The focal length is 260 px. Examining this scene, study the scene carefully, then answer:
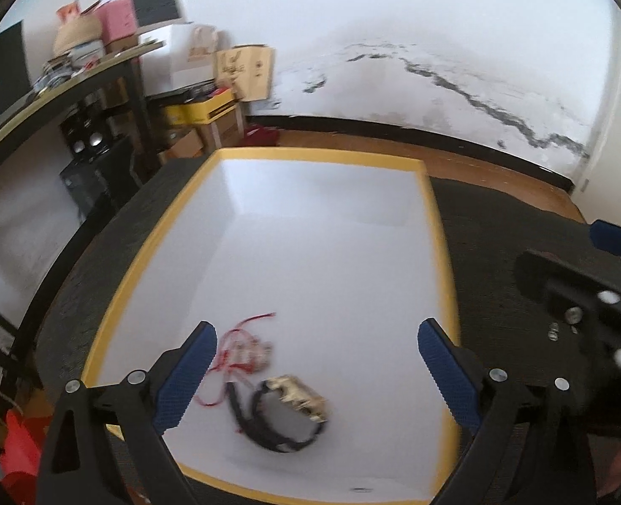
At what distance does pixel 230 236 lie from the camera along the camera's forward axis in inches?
13.24

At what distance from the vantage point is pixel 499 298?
0.862ft

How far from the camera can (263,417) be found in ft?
0.633

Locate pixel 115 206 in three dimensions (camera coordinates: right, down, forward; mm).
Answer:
(-782, -181, 805)

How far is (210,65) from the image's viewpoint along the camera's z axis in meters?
1.094

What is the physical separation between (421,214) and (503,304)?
6.77 inches

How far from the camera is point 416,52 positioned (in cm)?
100.2

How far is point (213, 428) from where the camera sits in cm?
18.6

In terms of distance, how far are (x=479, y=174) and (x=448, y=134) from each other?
313 millimetres

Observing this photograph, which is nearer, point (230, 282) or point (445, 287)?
point (445, 287)

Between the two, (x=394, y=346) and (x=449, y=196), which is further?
(x=449, y=196)

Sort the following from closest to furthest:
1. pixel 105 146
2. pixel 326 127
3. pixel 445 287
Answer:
1. pixel 445 287
2. pixel 105 146
3. pixel 326 127

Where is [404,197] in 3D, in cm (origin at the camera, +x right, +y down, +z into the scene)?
(11.3, -6.7, 29.3)

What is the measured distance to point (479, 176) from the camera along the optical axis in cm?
122.6

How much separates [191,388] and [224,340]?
0.177 meters

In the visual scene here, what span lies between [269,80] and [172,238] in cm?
146.2

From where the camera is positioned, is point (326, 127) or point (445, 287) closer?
point (445, 287)

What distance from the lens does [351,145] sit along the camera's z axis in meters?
1.407

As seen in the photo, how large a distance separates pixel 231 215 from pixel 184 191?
0.371 ft

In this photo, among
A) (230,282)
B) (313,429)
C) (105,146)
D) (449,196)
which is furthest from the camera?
(105,146)

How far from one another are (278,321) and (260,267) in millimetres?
73

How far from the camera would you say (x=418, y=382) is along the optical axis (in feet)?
0.688

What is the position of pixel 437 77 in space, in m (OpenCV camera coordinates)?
(0.706, -0.978, 1.070)
